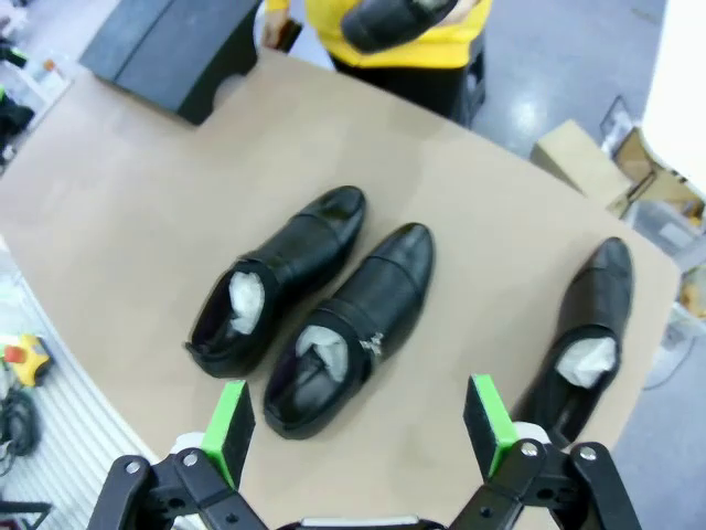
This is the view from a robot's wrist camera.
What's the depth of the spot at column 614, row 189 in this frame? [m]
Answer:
1.205
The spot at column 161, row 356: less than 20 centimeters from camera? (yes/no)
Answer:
No.
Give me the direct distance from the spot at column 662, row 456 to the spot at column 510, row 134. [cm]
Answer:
147.4
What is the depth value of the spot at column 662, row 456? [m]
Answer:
1.110
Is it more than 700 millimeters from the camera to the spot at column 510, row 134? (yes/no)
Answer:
Yes.
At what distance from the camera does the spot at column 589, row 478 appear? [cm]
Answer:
7.6
